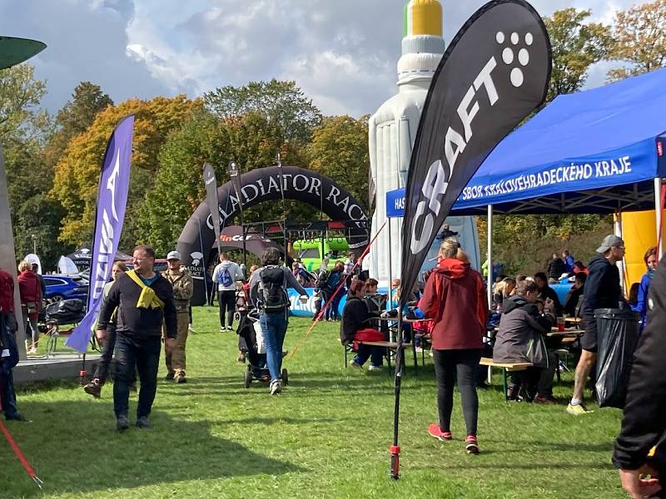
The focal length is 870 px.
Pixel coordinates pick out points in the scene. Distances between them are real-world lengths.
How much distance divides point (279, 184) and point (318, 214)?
17.3 meters

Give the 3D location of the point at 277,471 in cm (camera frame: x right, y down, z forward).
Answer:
(-41, 164, 639)

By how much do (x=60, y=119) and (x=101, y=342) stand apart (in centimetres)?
7188

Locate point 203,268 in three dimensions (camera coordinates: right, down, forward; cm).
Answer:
(-417, 60, 2795)

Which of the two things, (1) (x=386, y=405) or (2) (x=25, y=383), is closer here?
(1) (x=386, y=405)

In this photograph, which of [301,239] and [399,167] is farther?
[301,239]

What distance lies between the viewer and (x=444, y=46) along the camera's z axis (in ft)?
64.5

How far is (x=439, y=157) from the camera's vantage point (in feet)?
18.8

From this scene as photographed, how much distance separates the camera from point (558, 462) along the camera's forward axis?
21.4ft

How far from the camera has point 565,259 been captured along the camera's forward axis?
75.9 feet

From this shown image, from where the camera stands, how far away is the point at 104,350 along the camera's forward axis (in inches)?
378

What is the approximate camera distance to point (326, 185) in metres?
30.8

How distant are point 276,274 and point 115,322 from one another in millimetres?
1863

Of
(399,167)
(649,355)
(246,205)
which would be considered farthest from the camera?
(246,205)

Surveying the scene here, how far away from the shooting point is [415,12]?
64.1ft

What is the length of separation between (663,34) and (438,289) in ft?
103

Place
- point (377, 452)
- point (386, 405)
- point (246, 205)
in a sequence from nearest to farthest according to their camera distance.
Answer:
point (377, 452)
point (386, 405)
point (246, 205)

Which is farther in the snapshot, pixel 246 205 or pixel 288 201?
pixel 288 201

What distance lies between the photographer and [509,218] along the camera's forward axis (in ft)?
127

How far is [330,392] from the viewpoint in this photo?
33.7 ft

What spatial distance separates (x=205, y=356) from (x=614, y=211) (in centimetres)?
701

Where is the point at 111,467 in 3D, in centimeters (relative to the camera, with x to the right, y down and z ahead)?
(-172, 170, 673)

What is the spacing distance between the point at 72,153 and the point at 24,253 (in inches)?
328
